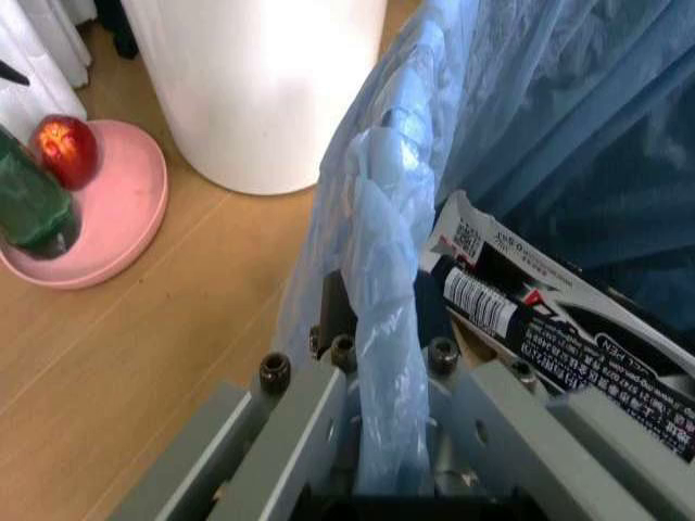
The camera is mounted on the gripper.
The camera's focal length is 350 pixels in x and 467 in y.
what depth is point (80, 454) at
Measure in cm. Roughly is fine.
Around 38cm
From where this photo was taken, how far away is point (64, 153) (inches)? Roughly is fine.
Around 18in
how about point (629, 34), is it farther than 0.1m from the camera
Yep
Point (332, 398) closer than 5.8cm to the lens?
Nope
